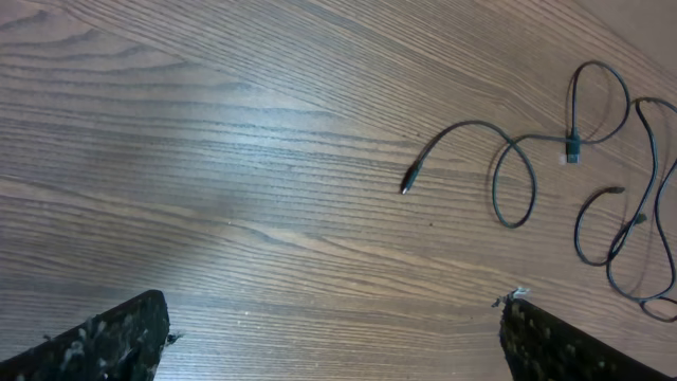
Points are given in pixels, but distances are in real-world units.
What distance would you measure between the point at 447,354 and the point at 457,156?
24.7 centimetres

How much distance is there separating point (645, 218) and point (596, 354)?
0.706 meters

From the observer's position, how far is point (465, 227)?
16.59 inches

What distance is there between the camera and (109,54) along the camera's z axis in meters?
0.260

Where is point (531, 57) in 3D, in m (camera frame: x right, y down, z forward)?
(0.248, -0.172, 0.439)

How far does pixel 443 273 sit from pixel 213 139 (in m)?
0.300

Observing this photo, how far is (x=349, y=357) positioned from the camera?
372 mm

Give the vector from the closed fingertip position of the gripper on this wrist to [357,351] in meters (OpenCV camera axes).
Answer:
(0.020, 0.143, 0.280)

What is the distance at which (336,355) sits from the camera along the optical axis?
36.5 centimetres

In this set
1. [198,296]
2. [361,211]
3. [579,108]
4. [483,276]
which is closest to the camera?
[198,296]

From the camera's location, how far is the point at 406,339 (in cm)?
40.1

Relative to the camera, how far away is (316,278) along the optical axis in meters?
0.347

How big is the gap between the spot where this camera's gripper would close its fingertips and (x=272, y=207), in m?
0.236

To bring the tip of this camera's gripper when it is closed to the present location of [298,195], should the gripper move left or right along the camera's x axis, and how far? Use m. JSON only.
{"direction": "left", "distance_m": 0.038}

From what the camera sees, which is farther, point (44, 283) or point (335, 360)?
point (335, 360)

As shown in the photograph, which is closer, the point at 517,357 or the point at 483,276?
the point at 517,357

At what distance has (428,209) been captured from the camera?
15.57 inches

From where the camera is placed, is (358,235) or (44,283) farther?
(358,235)

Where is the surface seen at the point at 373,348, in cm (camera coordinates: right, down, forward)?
(3.9, 17.7, 38.4)

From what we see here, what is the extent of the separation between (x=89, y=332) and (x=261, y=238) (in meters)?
0.255

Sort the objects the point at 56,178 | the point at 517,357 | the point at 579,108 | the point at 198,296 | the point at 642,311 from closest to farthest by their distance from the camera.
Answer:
the point at 517,357 → the point at 56,178 → the point at 198,296 → the point at 579,108 → the point at 642,311

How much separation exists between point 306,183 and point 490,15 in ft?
0.988

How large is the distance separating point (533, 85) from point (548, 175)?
125mm

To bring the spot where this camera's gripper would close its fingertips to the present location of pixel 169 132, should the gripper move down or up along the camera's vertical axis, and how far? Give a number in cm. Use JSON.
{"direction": "up", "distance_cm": 8.2}

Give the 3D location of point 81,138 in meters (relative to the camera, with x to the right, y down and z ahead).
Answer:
(-0.195, -0.040, 0.258)

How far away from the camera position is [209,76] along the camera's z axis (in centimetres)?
29.0

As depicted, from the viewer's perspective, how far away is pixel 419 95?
0.376m
